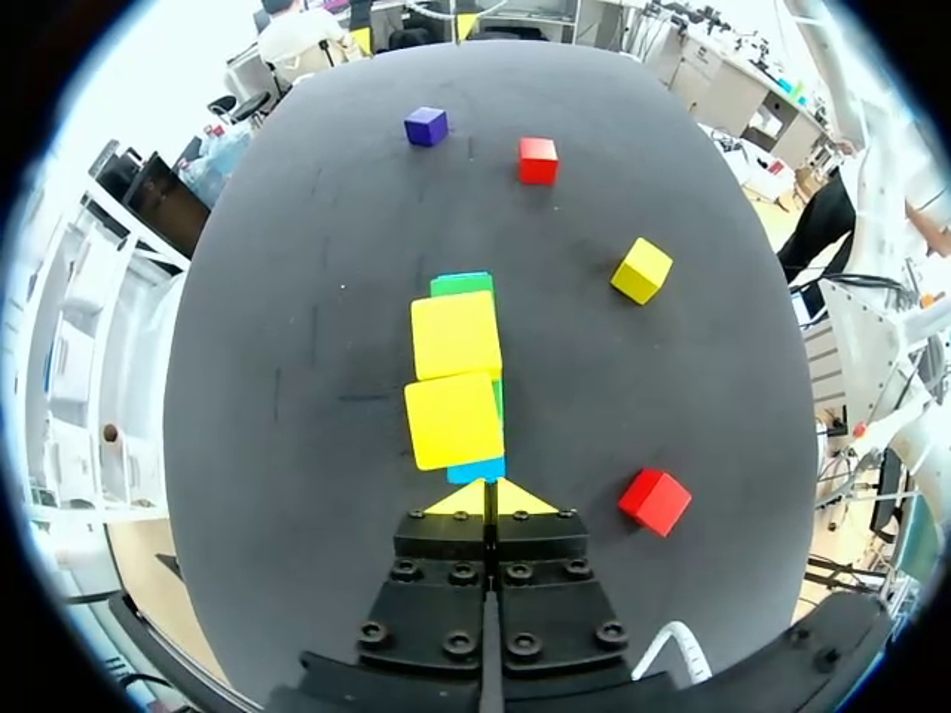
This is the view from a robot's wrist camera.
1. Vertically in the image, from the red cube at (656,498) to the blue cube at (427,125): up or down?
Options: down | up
up
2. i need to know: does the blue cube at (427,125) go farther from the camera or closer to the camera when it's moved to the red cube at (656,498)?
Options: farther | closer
closer
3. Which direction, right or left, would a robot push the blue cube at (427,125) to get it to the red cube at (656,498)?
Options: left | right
right
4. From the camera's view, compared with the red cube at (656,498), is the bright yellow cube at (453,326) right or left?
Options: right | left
left
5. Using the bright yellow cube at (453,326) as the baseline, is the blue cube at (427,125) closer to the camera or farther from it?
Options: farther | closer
farther
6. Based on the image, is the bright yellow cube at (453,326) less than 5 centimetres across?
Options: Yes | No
Yes
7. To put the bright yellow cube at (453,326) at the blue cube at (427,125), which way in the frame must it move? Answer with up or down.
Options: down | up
up
